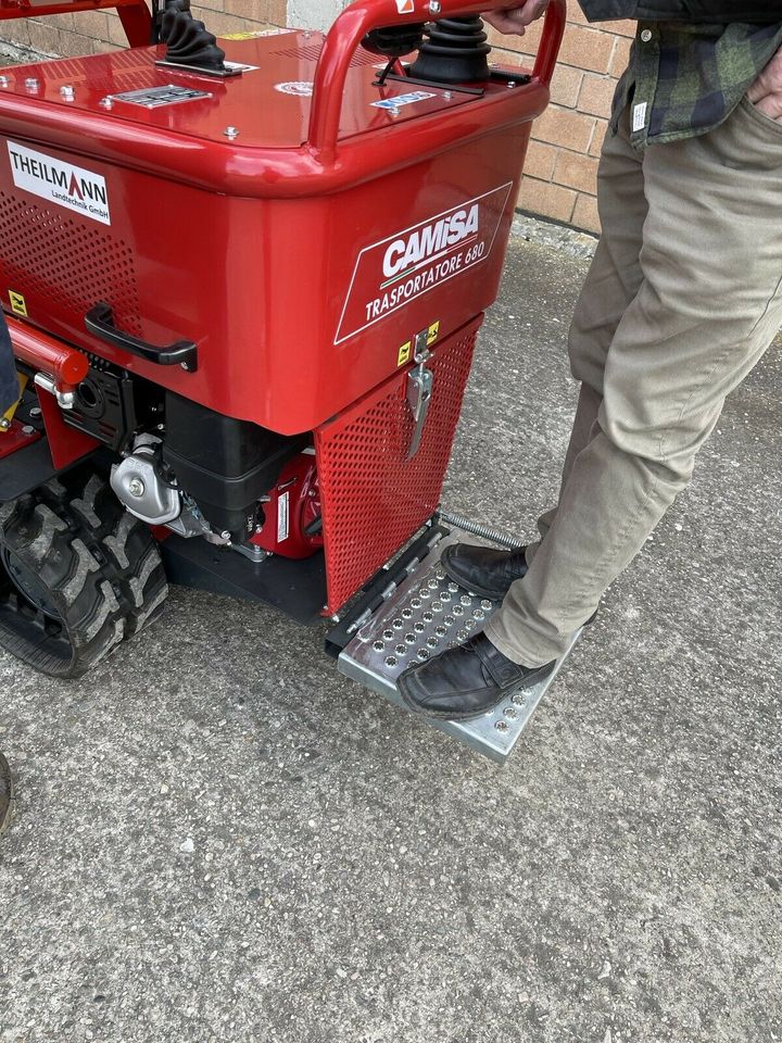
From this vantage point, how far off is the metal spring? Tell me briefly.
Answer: That's 2.23 m.
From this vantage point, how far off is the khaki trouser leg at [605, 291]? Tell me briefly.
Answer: That's 1.92 m.
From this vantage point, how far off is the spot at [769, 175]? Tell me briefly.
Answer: That's 1.50 m.
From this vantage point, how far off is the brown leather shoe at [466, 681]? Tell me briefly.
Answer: That's 1.91 m.
